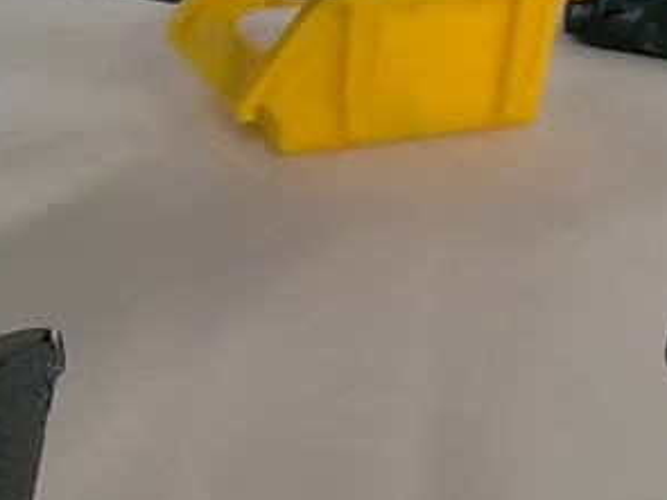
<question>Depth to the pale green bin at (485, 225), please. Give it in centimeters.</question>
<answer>Can't see any pale green bin.</answer>
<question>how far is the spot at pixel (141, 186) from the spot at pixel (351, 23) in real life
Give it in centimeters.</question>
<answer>Roughly 11.6 centimeters.</answer>
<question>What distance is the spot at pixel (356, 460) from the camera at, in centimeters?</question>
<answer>Roughly 24.4 centimeters.</answer>
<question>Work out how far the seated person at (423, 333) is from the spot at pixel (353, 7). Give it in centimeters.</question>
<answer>Seated person not found.</answer>
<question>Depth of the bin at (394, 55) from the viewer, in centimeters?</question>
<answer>Roughly 41.7 centimeters.</answer>
